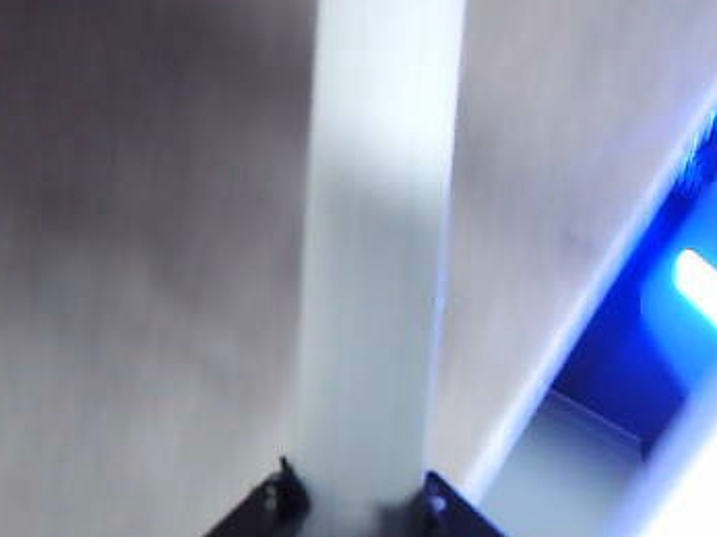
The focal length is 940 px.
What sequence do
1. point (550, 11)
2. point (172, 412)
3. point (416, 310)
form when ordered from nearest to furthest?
point (416, 310) → point (550, 11) → point (172, 412)

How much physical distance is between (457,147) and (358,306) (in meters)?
0.095

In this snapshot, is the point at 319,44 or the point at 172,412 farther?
the point at 172,412

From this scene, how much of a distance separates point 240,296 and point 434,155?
0.106 metres

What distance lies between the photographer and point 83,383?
8.59 inches

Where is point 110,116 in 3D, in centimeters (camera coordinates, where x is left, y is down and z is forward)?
(5.4, -3.3, 20.7)

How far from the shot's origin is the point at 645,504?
231mm

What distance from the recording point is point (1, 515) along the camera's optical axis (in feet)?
0.740

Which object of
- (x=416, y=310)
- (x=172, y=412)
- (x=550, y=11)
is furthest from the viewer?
(x=172, y=412)

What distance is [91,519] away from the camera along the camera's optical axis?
22.4cm

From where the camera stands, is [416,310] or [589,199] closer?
[416,310]

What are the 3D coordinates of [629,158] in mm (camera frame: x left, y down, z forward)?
(-57, -23, 200)

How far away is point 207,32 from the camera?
0.203 m

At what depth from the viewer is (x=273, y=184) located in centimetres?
20.7

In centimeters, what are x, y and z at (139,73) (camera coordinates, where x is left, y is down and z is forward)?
(4.7, -4.2, 20.6)

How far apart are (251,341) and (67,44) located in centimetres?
7.6

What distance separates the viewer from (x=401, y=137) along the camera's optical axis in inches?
4.46

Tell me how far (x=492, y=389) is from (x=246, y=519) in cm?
10.7

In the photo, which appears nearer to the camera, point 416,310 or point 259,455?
point 416,310

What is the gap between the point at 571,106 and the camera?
0.199 m

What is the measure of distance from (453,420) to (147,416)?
0.071 meters

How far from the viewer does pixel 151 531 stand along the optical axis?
22.3 centimetres

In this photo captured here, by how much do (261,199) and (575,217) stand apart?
0.068 metres
